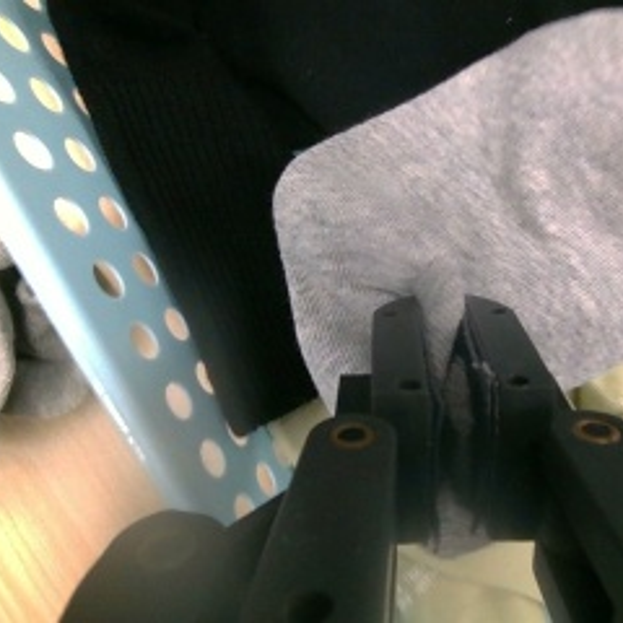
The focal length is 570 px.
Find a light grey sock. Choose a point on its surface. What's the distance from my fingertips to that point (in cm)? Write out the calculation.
Where the fingertips would meet: pixel (433, 344), depth ≈ 11.2 cm
Light grey sock: pixel (556, 190), depth ≈ 14.9 cm
Forward = object depth - fingertip depth = 14.9 - 11.2 = 3.7 cm
Right of the fingertips ≈ 3.6 cm
Down from the fingertips ≈ -3.8 cm
Distance = √(forward² + right² + down²) = √(3.7² + 3.6² + (-3.8)²) = 6.4 cm
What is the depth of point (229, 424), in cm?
13.9
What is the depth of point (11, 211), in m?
0.104
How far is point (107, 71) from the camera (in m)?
0.140
